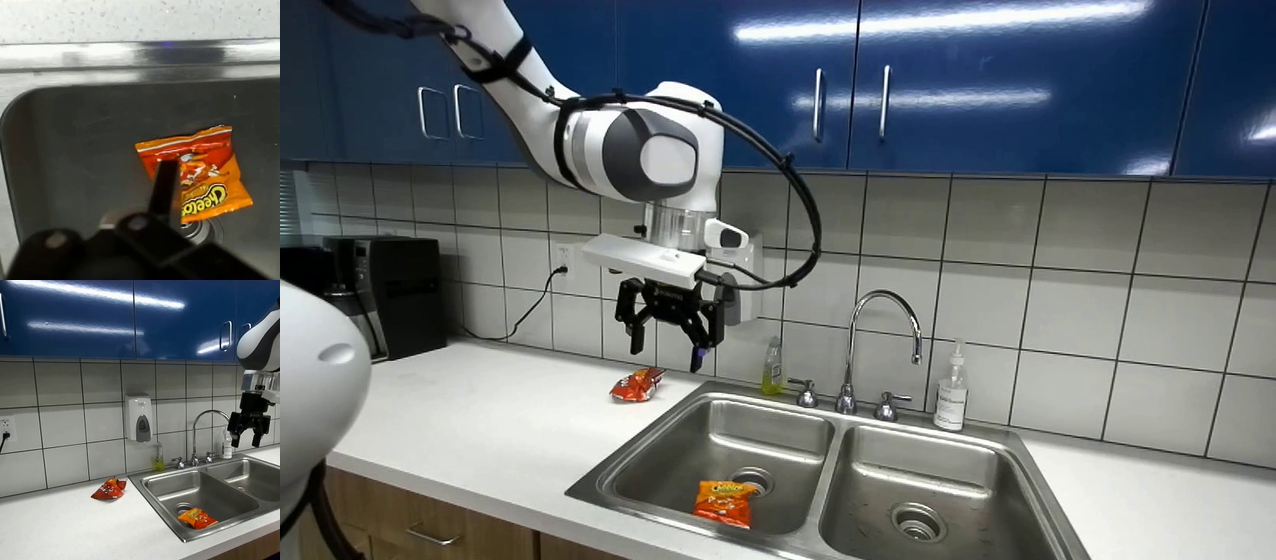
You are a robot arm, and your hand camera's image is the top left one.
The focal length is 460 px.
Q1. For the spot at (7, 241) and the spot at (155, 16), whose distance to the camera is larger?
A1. From the camera's viewpoint, the farther of the spot at (7, 241) and the spot at (155, 16) is the spot at (7, 241).

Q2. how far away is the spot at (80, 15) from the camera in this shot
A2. Relative to the camera, the spot at (80, 15) sits at a depth of 40.1 cm.

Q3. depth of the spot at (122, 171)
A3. The spot at (122, 171) appears at a camera distance of 61.8 cm.

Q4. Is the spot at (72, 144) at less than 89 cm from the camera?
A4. Yes

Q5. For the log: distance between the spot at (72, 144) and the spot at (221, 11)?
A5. The 3D distance between the spot at (72, 144) and the spot at (221, 11) comes to 28.0 cm.

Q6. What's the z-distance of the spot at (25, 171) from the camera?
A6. The depth of the spot at (25, 171) is 52.4 cm.

